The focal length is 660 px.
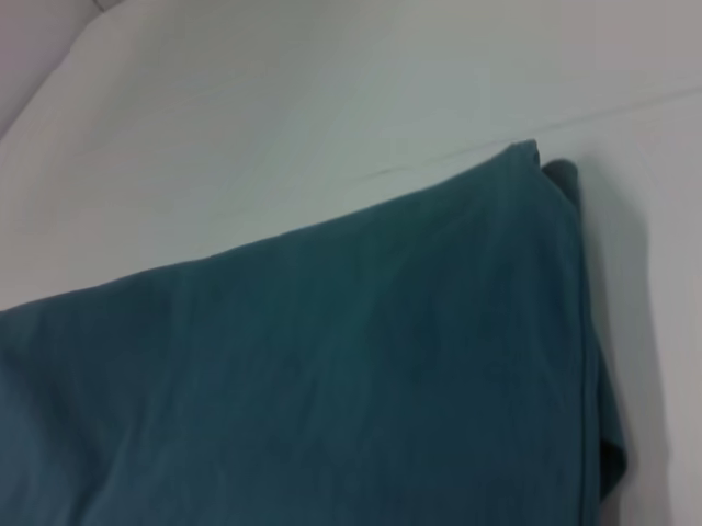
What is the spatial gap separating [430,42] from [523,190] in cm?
20.6

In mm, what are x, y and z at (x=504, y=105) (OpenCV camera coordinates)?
(90, -98, 410)

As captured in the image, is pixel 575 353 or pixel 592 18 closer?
pixel 575 353

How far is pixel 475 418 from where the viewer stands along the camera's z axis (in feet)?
0.91

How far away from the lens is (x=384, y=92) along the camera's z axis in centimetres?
49.4

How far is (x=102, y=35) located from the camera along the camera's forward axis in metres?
1.03

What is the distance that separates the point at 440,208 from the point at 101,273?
0.31 m

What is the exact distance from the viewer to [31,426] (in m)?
0.46

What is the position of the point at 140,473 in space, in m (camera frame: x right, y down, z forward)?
(-0.120, 0.116, 0.373)

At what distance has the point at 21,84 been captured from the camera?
1.02 metres

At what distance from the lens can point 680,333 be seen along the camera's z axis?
26.2cm

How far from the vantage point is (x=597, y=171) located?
33.7cm

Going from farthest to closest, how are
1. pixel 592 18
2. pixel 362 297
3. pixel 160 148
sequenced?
pixel 160 148
pixel 592 18
pixel 362 297

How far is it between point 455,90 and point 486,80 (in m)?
0.02

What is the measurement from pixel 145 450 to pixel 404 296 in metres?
0.17

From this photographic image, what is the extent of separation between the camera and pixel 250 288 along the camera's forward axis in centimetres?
42.6

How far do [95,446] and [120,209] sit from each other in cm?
26.2

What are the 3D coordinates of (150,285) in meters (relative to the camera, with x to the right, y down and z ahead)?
(-0.152, 0.015, 0.489)

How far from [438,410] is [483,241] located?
0.314ft

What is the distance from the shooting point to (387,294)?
356mm

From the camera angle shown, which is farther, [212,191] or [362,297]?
[212,191]

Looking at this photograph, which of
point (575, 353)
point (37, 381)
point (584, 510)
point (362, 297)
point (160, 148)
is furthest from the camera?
point (160, 148)

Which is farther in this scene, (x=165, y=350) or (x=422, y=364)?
(x=165, y=350)
